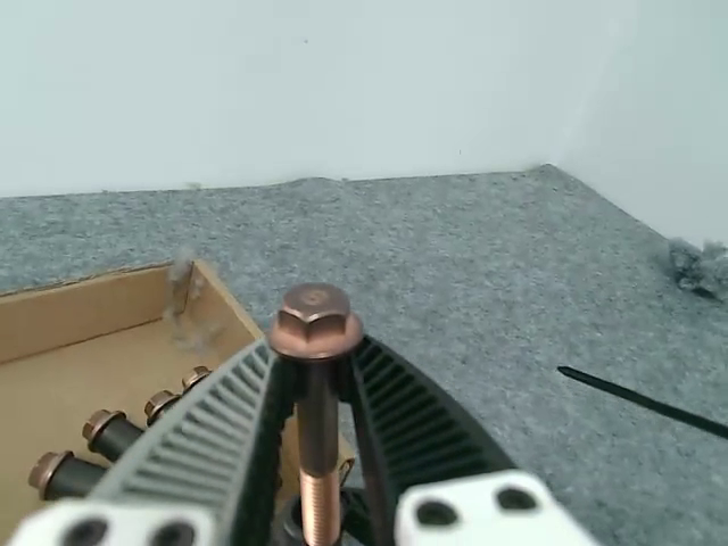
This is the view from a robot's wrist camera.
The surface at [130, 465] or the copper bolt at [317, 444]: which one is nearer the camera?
the surface at [130, 465]

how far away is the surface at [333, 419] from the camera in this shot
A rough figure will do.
approximately 13 cm

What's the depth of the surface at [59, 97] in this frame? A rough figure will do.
approximately 39 cm

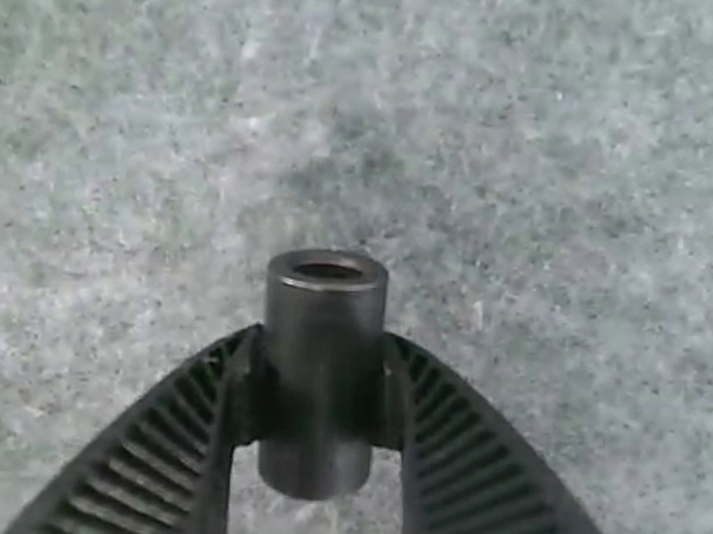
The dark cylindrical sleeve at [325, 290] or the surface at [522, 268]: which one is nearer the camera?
the dark cylindrical sleeve at [325, 290]

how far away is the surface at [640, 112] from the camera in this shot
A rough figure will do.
approximately 15 cm

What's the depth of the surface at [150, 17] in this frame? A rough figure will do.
approximately 15 cm

